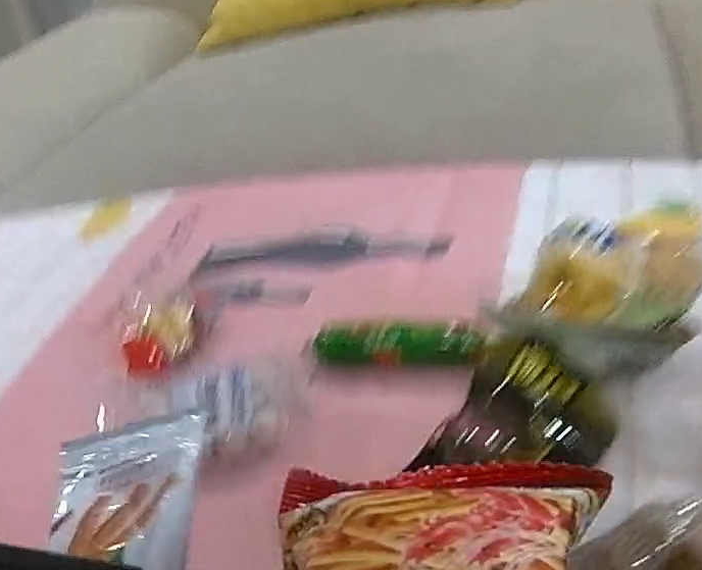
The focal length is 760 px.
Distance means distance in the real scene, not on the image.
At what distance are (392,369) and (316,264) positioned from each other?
128 millimetres

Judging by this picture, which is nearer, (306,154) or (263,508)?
(263,508)

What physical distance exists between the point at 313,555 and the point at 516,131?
0.537 m

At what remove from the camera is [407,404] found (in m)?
0.359

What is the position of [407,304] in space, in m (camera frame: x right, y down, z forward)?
(0.031, 0.011, 0.428)

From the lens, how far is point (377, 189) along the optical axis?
56.9 cm

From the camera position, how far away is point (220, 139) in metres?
0.738

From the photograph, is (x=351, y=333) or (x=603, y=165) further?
(x=603, y=165)

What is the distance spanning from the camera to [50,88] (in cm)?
100.6

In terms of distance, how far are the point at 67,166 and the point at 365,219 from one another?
1.471 ft

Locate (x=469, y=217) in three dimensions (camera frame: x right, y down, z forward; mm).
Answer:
(77, -45, 500)

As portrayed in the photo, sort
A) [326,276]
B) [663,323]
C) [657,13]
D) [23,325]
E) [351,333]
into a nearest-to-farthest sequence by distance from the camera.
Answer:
[663,323], [351,333], [326,276], [23,325], [657,13]

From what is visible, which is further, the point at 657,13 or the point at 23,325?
the point at 657,13

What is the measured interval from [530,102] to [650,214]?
0.230 metres

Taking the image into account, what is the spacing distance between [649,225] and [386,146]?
10.13 inches

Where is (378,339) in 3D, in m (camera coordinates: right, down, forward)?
(0.013, 0.026, 0.375)

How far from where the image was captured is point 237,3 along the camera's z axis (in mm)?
1036

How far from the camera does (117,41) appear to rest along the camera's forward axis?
1.153 meters

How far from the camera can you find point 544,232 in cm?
46.7

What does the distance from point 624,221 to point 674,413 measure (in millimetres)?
176

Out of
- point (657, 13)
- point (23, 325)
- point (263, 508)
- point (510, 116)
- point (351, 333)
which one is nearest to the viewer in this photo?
point (263, 508)

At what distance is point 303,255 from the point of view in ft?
1.648

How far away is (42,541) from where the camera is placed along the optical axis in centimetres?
33.4
